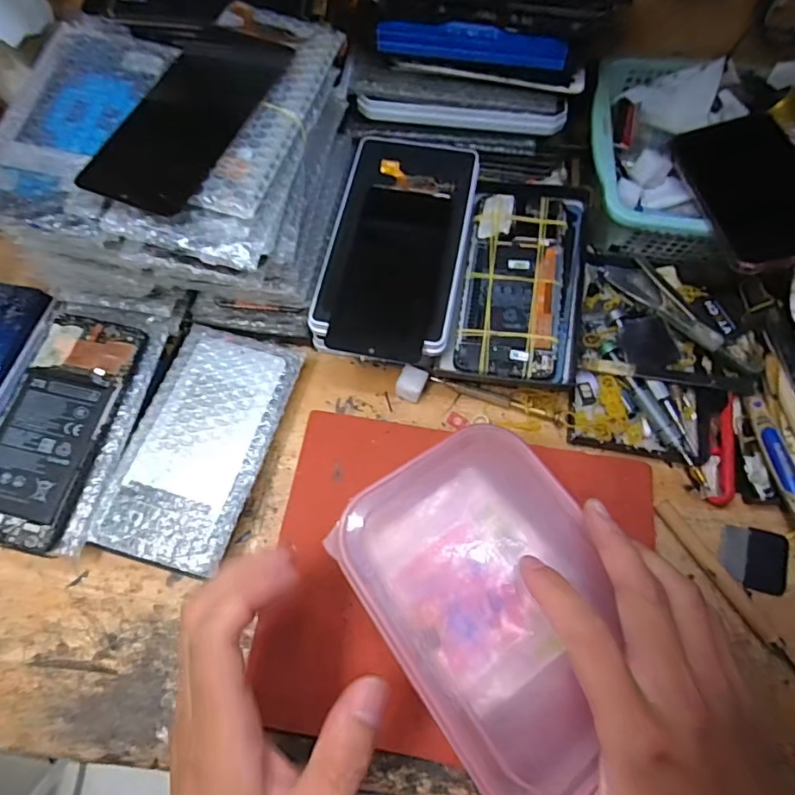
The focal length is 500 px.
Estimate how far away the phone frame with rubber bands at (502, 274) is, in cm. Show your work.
Endpoints: (513, 186), (513, 385)
Real size ≈ 14.7 cm
Apparent size = 385 - 186 = 199 px
Depth = focal length × real size / apparent size = 500 × 14.7 / 199 = 36.9 cm
